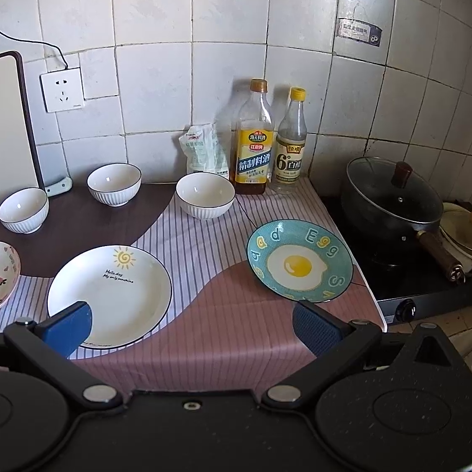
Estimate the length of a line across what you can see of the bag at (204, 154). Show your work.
Physical size ≈ 8.5 cm
Edges: (187, 159), (223, 149)
Apparent size = √((223 − 187)² + (159 − 149)²) = 37 px
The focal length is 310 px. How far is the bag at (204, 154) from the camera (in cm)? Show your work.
Depth = focal length × physical size / apparent size = 310 × 8.5 / 37 = 71.2 cm
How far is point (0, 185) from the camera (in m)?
0.642
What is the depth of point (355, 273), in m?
0.527
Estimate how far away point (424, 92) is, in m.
0.580
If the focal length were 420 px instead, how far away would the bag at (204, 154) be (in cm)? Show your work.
Depth = focal length × physical size / apparent size = 420 × 8.5 / 37 = 96.5 cm
